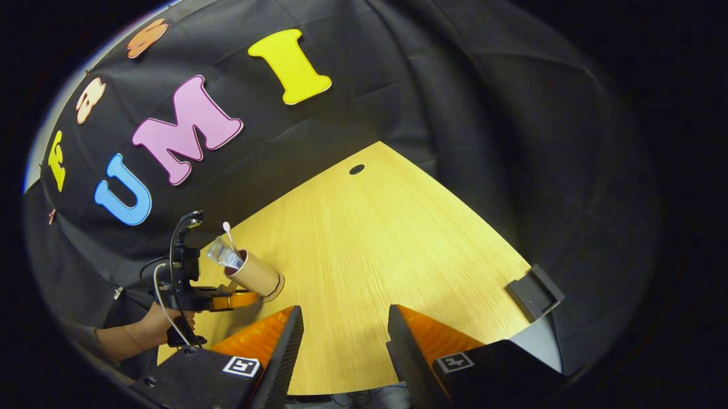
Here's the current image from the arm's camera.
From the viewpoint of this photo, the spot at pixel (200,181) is 605mm away.
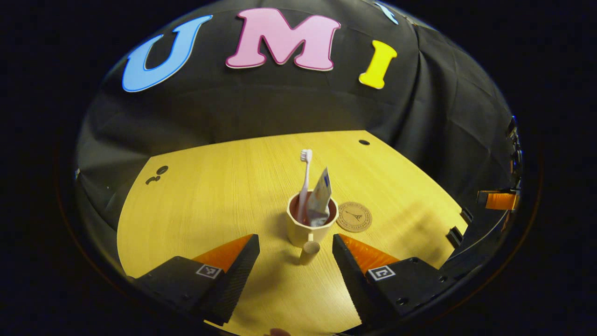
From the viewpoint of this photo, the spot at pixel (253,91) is 397mm away.
